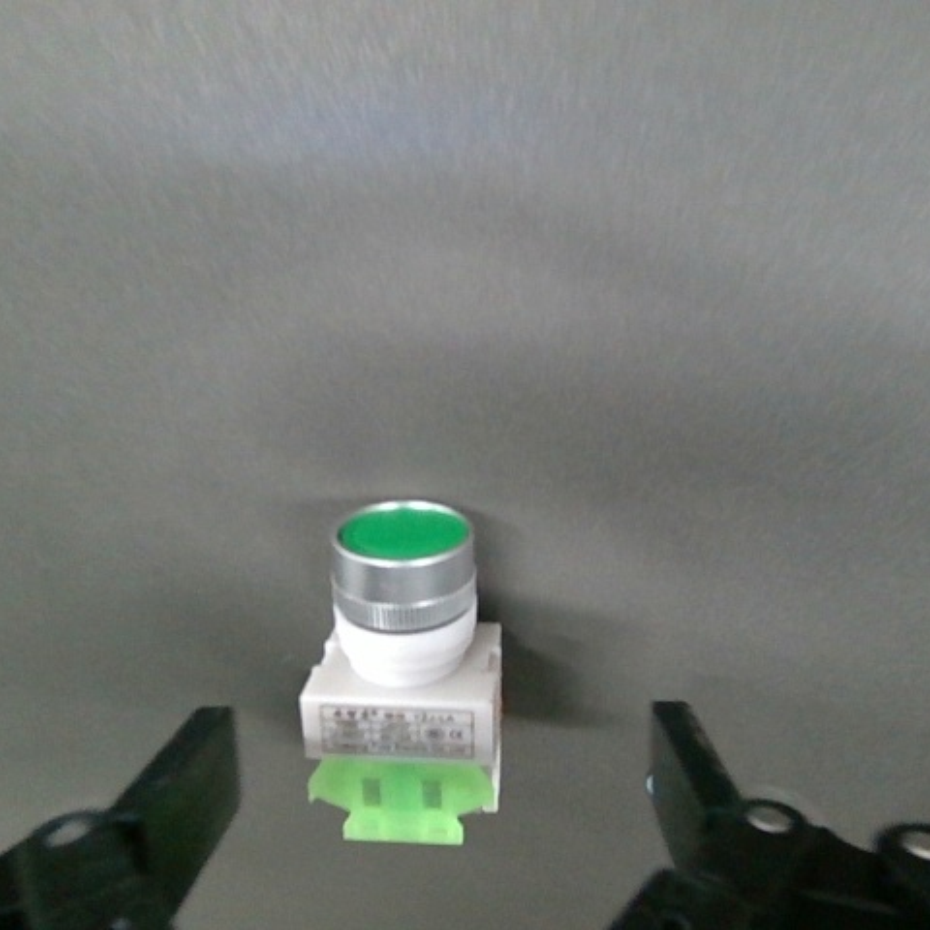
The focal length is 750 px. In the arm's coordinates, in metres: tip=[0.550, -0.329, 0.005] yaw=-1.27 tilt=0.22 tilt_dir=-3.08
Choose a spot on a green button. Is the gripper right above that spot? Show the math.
Green button: pixel (392, 531)
Where the gripper would land: (447, 757)
Gap right in the picture: about -0.007 m
Gap up in the picture: about 0.054 m
Picture right, in the arm's axes = (cos(yaw), sin(yaw)) = (cos(-1.27), sin(-1.27)) = (0.296, -0.955)
Picture up, in the arm's axes = (-sin(yaw), cos(yaw)) = (0.955, 0.296)
Move = gap right * picture right + gap up * picture up = -0.007 * (0.296, -0.955) + 0.054 * (0.955, 0.296) = (0.049, 0.023) m
Goal = tip + move = (0.550, -0.329) + (0.049, 0.023) = (0.599, -0.306) m
Distance to move = sqrt(0.049^2 + 0.023^2) = 0.054 m
Lined up (within 0.02 m)? 0.054 >= 0.02, so no
